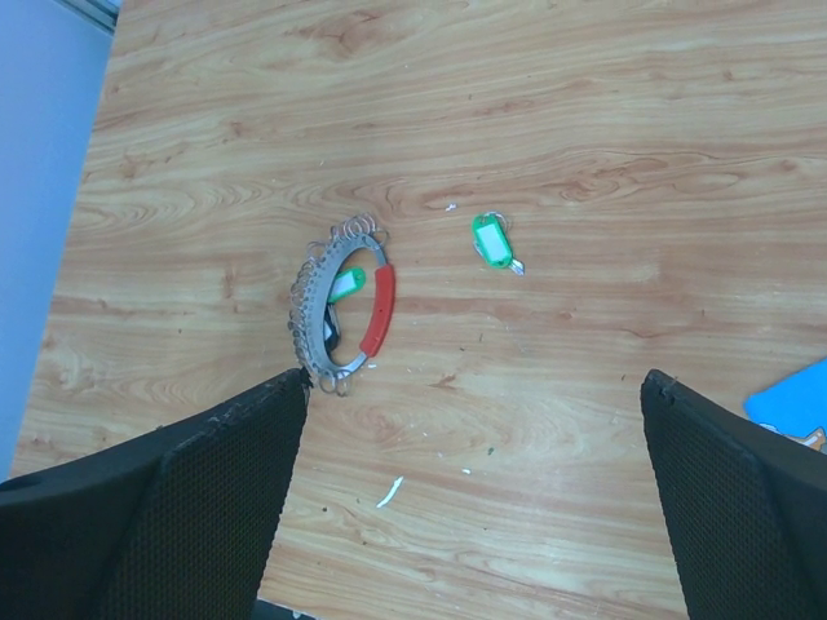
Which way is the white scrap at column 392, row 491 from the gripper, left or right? left
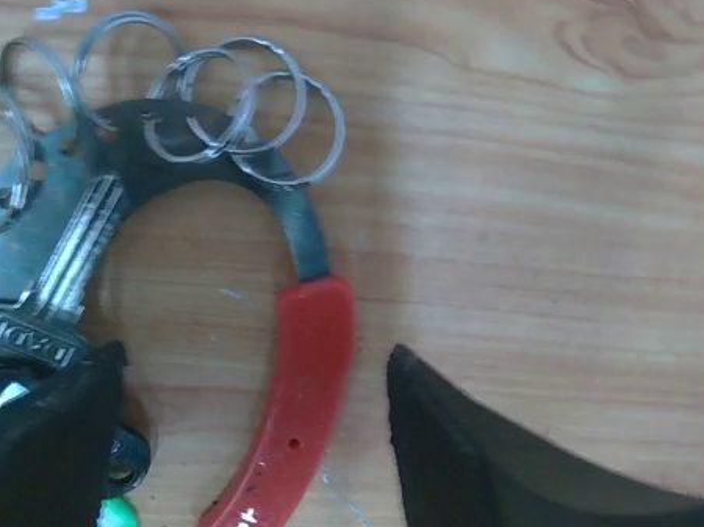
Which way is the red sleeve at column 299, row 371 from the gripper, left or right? right
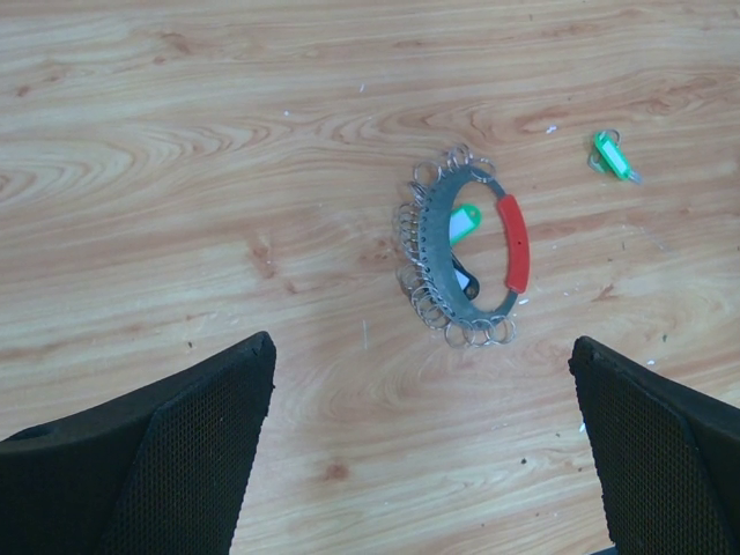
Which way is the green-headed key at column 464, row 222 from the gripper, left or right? right
